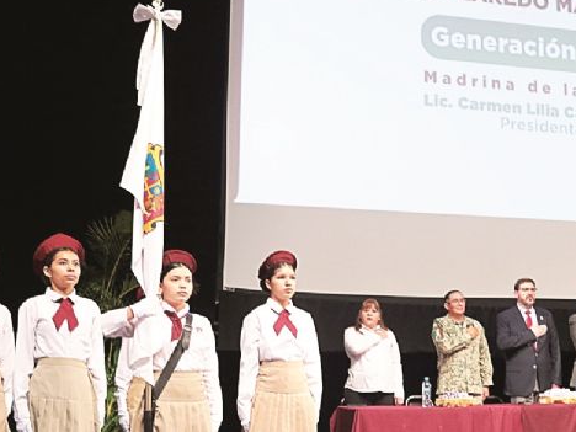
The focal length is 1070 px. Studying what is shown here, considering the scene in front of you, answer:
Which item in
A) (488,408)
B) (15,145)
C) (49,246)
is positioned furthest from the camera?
(15,145)

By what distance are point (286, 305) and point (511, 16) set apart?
11.9ft

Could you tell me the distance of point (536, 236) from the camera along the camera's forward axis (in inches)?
292

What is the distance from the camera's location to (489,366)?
719cm

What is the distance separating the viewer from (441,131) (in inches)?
287

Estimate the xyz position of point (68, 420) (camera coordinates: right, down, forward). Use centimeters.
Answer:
(-84, 79, 424)

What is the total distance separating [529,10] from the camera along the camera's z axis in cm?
752

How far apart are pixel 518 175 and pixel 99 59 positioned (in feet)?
10.2

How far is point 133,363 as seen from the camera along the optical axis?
4438 mm

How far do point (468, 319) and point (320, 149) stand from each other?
59.8 inches

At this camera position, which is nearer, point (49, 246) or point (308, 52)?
point (49, 246)

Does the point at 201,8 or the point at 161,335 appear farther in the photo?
the point at 201,8

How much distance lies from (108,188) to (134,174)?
9.33 ft

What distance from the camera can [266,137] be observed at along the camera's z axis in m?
7.00

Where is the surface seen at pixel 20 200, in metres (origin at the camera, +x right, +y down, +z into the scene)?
(-1.84, -0.11, 7.64)

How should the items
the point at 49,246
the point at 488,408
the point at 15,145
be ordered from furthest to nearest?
1. the point at 15,145
2. the point at 488,408
3. the point at 49,246

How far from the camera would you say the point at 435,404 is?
6.85 metres

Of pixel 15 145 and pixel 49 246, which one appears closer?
pixel 49 246

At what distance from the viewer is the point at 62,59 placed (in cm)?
779

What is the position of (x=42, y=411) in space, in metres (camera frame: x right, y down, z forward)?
(-0.94, 0.76, 4.23)

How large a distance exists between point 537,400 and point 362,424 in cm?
142

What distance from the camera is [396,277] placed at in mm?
7202

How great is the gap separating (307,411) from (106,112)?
384 cm
